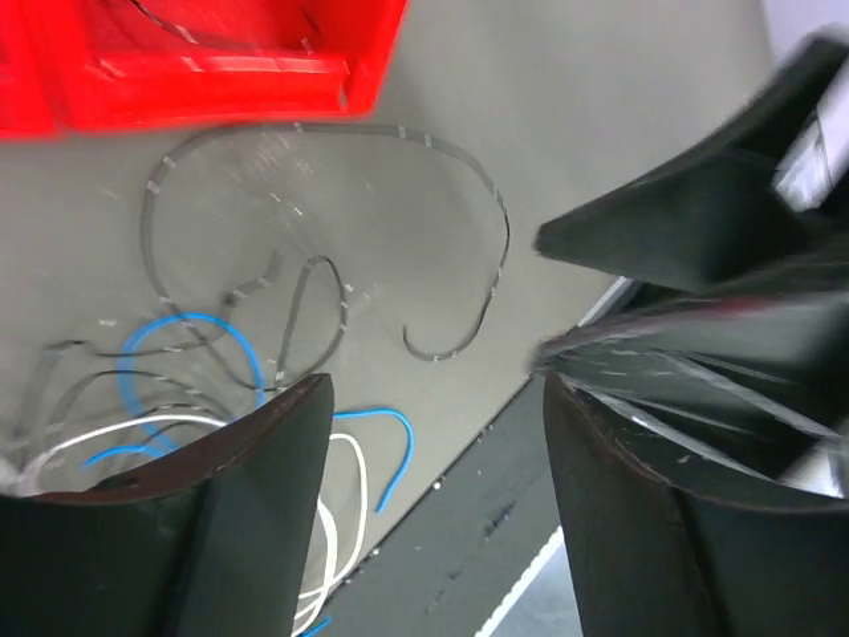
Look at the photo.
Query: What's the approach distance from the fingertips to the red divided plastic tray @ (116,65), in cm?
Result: About 8.8 cm
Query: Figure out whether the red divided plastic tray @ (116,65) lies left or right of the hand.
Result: Left
